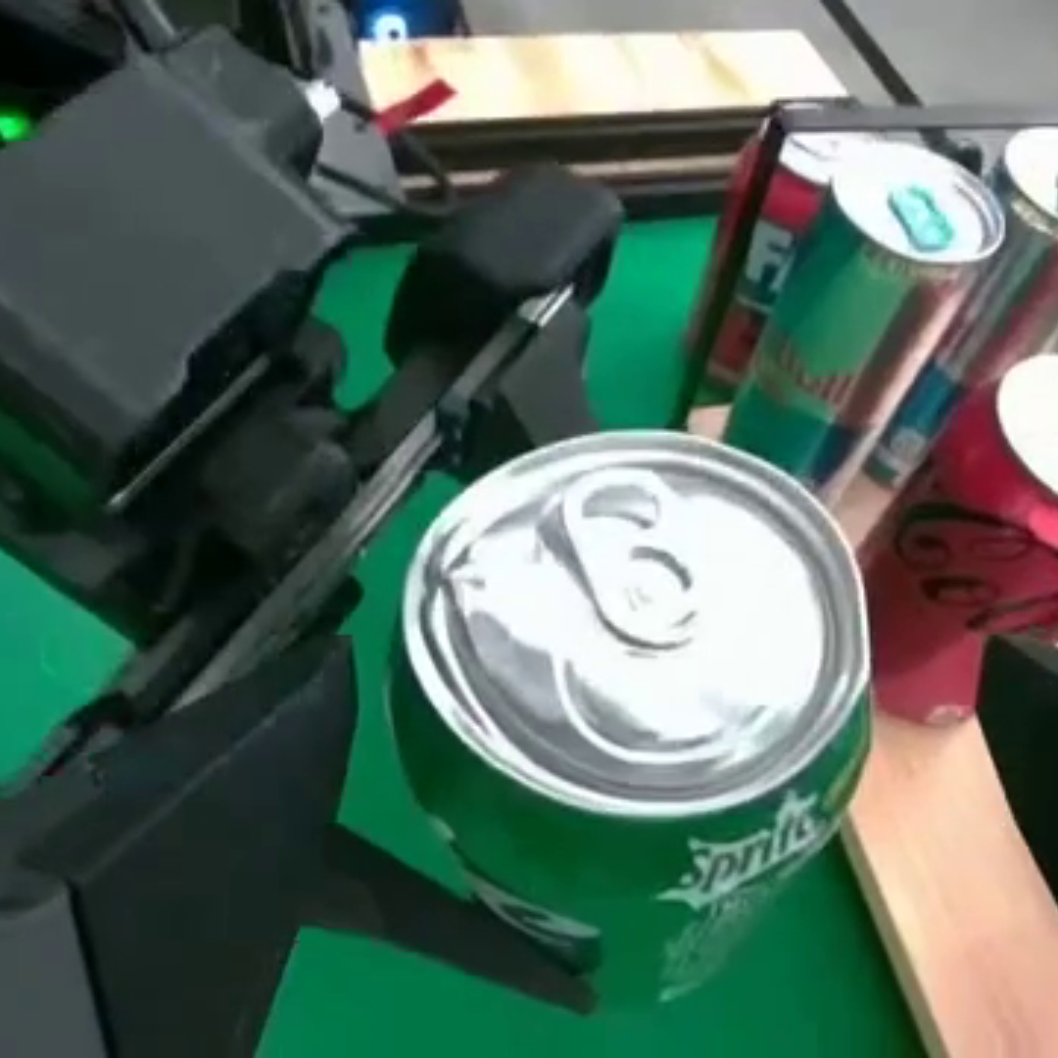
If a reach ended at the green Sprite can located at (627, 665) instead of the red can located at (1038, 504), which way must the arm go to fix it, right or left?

right

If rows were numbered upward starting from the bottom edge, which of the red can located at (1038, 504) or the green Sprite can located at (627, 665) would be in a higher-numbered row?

the red can

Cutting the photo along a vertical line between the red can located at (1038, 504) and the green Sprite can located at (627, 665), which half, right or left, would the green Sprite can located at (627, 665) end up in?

left

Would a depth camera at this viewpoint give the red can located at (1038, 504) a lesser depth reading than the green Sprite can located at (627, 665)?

no

